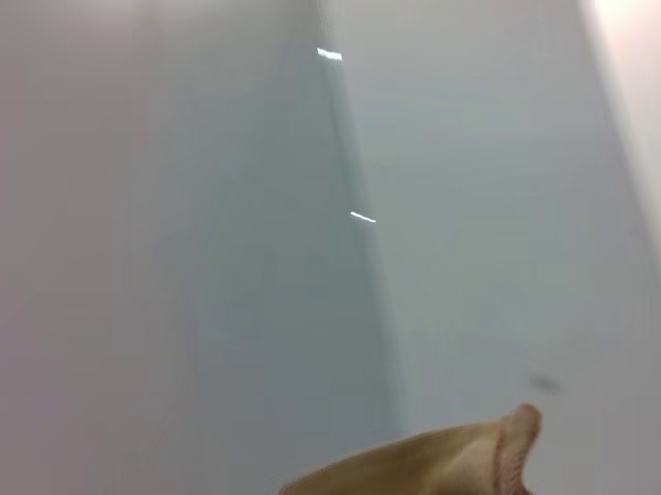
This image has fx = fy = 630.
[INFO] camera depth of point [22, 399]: 423 mm
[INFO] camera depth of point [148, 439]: 506 mm
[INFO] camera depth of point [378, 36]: 968 mm
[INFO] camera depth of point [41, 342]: 446 mm
